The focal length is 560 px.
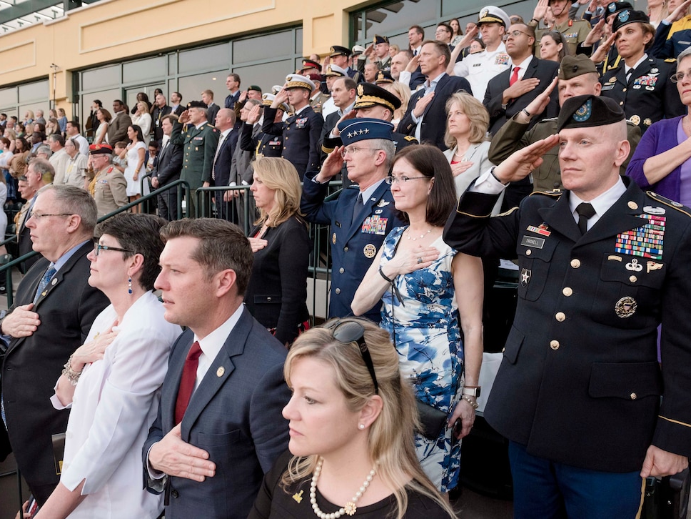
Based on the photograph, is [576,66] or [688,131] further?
[576,66]

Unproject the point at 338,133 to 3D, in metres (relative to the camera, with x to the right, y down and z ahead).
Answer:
(-0.06, -0.96, 4.24)

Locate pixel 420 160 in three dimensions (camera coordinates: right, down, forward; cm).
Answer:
(36, -48, 268)

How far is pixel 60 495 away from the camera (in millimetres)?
2224

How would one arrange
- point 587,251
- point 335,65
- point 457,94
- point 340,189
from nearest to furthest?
point 587,251
point 457,94
point 340,189
point 335,65

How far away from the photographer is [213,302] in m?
2.14

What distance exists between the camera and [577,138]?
1.86 metres

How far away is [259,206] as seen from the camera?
363 cm

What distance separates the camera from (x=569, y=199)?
6.57ft

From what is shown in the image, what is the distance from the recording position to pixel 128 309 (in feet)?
8.58

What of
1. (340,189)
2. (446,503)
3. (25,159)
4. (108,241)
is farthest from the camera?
(25,159)

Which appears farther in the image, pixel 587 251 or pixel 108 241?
pixel 108 241

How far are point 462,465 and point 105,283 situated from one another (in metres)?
2.03

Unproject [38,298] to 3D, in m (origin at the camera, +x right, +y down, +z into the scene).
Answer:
(-1.72, 0.22, 3.16)

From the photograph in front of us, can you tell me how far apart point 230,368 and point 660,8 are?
5.75m

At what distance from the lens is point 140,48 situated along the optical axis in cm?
1657

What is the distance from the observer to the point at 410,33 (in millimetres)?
8393

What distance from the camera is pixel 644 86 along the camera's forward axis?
3.99 metres

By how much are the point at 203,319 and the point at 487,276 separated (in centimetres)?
149

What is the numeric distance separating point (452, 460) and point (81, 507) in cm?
160

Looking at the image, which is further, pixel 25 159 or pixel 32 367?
pixel 25 159

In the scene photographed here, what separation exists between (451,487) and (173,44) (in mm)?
15834

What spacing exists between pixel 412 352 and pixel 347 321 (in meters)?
0.89
